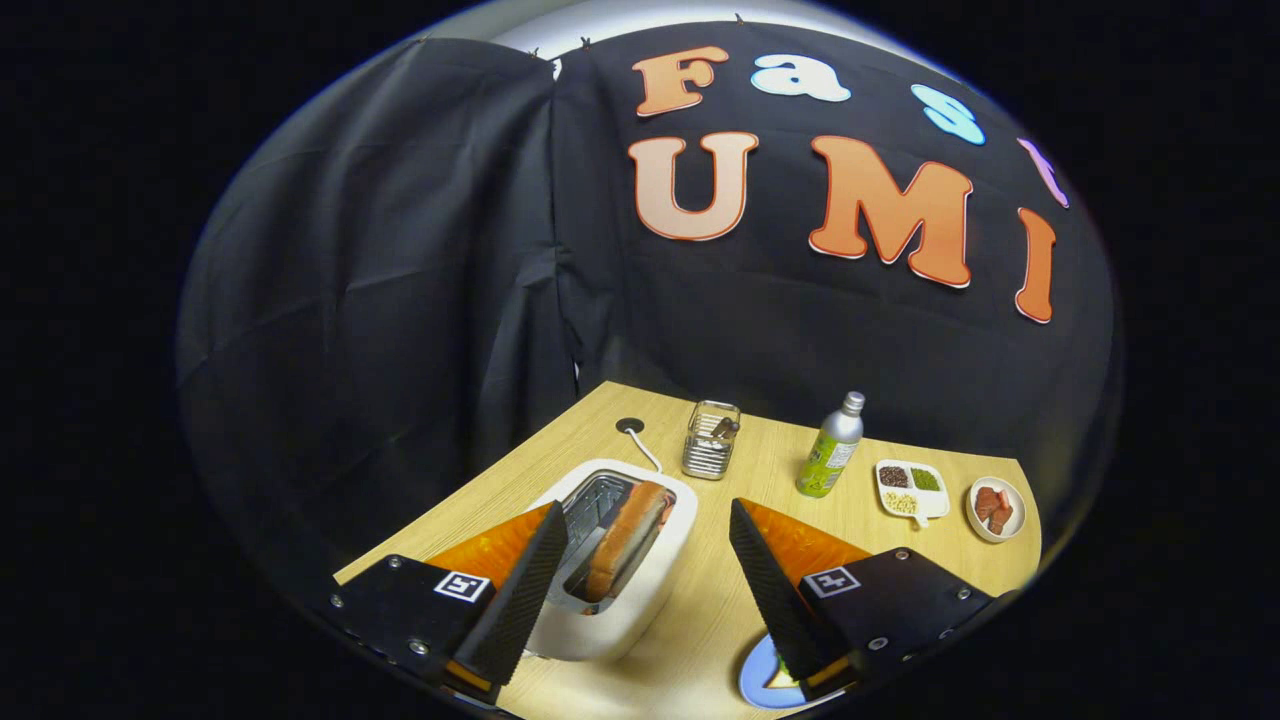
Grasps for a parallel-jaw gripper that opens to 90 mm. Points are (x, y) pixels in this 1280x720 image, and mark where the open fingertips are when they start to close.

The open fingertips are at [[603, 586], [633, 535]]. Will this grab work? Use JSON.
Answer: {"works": false, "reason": "too_narrow"}

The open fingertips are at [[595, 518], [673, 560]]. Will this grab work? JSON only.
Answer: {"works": true}

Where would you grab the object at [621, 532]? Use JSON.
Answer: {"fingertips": [[597, 519], [668, 563]]}

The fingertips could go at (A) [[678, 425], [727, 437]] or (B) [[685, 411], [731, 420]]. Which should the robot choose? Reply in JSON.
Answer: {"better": "A", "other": "finger_hits_object"}

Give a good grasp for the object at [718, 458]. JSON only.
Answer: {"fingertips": [[683, 432], [739, 434]]}

